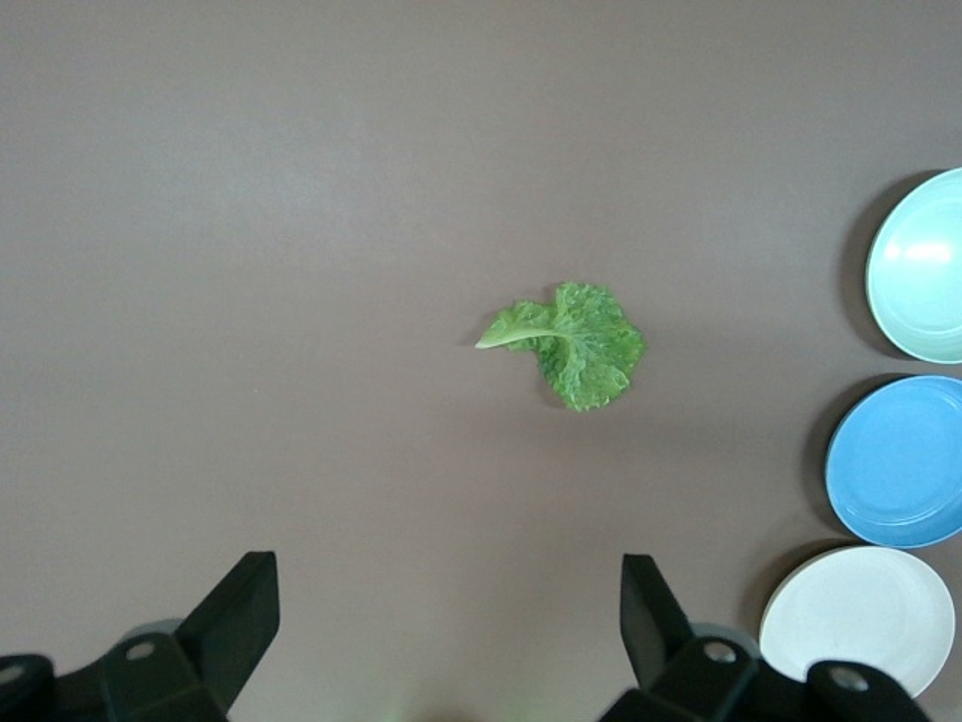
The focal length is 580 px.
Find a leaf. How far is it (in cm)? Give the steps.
Position in the image: (586, 345)
Edge pixels: (518, 302), (630, 375)
Span in pixels = √((630 − 518)² + (375 − 302)²) = 134 px
Actual span ≈ 14.1 cm
Depth = focal length × actual span / span in pixels = 580 × 14.1 / 134 = 61.0 cm
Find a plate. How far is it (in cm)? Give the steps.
Position in the image: (913, 274)
Edge pixels: (913, 190), (913, 355)
Span in pixels = 355 − 190 = 165 px
Actual span ≈ 16.9 cm
Depth = focal length × actual span / span in pixels = 580 × 16.9 / 165 = 59.4 cm
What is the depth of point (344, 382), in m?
0.62
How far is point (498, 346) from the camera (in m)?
0.62
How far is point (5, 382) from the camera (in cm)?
60.5
